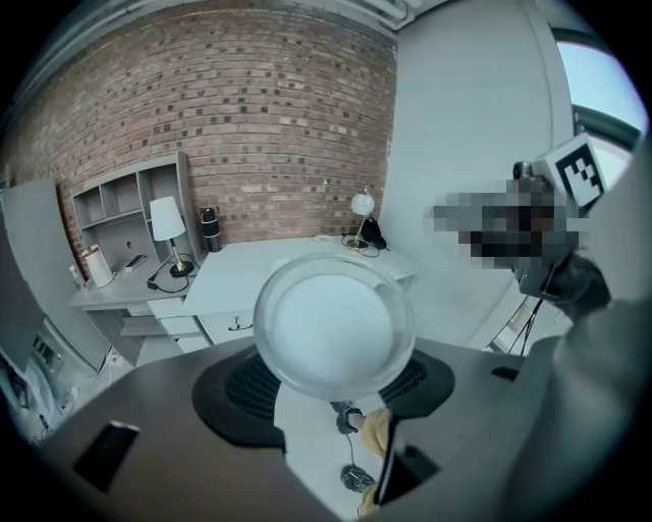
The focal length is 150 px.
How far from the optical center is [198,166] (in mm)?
639

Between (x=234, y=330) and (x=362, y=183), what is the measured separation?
1.207m

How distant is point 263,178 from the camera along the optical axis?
821mm

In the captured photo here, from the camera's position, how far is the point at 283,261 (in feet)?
2.552

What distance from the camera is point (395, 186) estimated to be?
104.9 centimetres

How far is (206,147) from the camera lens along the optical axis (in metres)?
0.609

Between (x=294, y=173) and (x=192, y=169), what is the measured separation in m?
0.612

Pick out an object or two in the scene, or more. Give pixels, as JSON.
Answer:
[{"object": "cup", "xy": [333, 325]}]

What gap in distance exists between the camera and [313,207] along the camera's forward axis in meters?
1.026

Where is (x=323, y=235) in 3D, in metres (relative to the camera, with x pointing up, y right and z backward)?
(0.177, -0.013, -1.155)

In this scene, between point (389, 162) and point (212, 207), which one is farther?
point (389, 162)

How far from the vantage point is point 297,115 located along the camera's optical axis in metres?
0.706

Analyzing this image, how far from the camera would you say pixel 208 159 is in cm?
64.6

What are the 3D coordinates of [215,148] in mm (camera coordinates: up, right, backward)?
(609, -605, -634)

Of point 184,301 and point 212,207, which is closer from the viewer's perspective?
point 184,301

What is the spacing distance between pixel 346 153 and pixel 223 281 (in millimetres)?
1059

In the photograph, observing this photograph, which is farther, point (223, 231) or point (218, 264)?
point (223, 231)

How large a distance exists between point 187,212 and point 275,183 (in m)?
0.528
